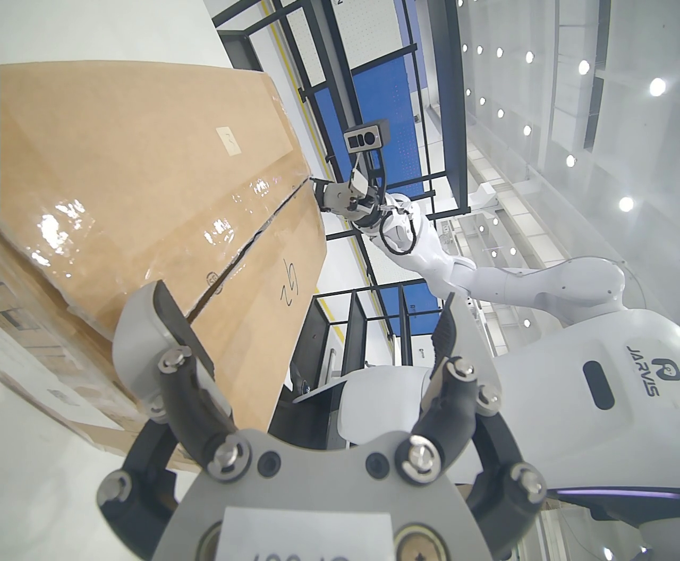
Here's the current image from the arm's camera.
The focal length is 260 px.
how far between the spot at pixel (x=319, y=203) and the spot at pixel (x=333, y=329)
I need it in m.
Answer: 2.00m
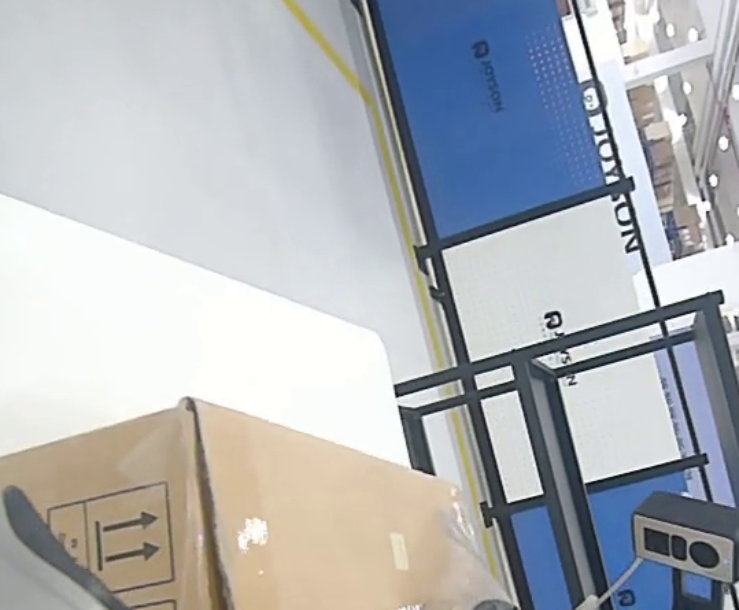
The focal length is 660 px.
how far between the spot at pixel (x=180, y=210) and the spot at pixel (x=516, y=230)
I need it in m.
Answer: 1.99m
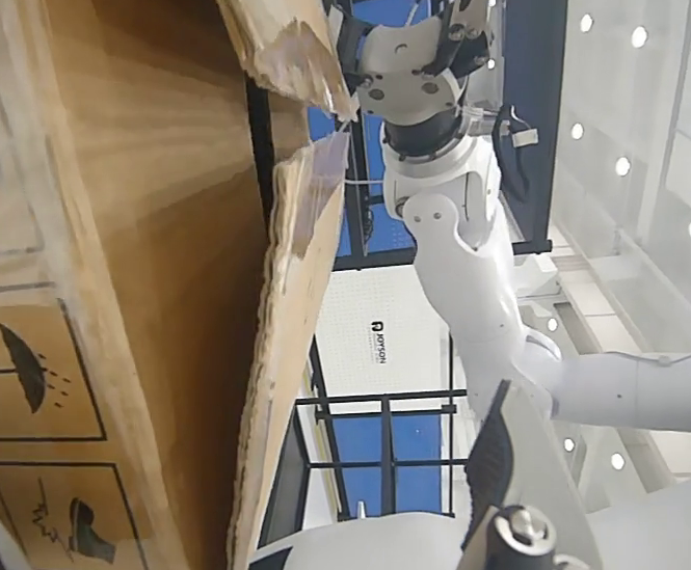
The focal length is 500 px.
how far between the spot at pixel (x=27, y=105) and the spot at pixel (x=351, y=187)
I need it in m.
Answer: 0.96m
